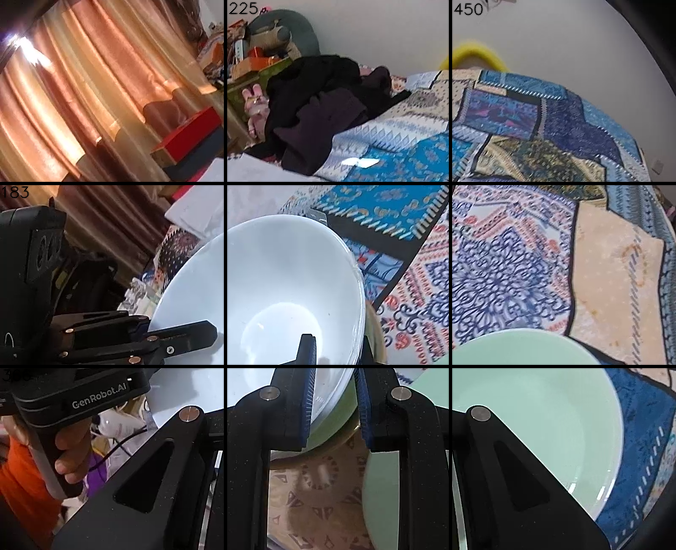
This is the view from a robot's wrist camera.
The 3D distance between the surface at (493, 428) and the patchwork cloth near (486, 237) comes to 0.23 m.
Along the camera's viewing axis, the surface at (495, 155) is 0.30 m out.
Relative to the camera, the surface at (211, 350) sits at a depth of 0.16 m.
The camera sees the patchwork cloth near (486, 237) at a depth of 0.23 m.
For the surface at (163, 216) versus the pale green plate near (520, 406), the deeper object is the surface at (163, 216).
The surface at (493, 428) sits 0.06 m from the camera.
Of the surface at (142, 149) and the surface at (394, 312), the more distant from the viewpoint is the surface at (142, 149).
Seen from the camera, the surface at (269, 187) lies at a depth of 0.58 m.
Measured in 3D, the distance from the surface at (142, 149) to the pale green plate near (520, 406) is 1.71 m.
